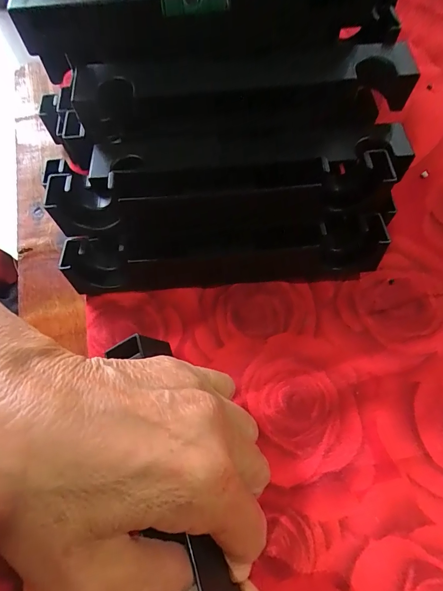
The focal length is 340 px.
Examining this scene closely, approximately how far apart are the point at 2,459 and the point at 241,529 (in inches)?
3.39

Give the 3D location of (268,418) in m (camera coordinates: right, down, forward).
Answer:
(0.026, 0.068, 0.190)

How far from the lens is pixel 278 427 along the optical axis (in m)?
0.189

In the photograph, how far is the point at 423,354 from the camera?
0.201 m

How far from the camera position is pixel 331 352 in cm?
20.7

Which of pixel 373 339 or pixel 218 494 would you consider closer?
pixel 218 494

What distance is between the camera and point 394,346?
0.677 feet

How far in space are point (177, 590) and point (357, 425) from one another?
0.118 m

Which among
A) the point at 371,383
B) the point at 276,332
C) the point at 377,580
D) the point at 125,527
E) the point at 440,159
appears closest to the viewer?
the point at 125,527

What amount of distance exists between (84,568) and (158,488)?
0.030 metres

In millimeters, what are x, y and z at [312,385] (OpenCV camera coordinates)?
(53, 52, 199)

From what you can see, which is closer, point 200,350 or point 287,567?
point 287,567

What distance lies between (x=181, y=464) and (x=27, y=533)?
0.047m

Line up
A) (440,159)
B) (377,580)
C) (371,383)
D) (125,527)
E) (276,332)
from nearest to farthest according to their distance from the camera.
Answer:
(125,527)
(377,580)
(371,383)
(276,332)
(440,159)

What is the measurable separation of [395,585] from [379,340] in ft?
0.388

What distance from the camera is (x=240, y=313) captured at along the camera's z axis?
0.721ft

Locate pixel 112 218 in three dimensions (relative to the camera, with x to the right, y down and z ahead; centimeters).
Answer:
(-6.6, -4.7, 20.8)

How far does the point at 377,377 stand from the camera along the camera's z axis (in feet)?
0.649

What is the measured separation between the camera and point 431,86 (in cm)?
29.9

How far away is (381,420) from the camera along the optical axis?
0.191m

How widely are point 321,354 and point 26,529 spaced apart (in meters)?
0.162

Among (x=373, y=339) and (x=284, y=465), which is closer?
(x=284, y=465)

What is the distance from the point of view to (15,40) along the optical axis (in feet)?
3.618
